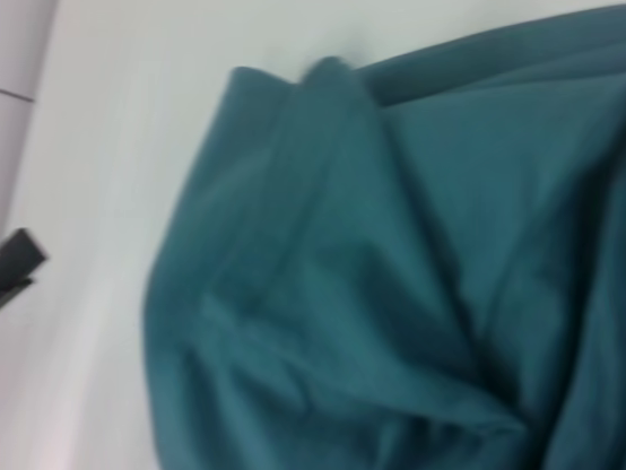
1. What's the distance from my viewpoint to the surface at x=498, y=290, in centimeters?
21.5 centimeters
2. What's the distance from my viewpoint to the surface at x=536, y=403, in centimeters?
20.5 centimeters
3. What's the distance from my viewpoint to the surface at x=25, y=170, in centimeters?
66.0 centimeters
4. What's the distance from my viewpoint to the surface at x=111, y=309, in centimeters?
47.2 centimeters
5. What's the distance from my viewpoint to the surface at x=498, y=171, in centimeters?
22.0 centimeters
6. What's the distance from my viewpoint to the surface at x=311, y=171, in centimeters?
26.2 centimeters
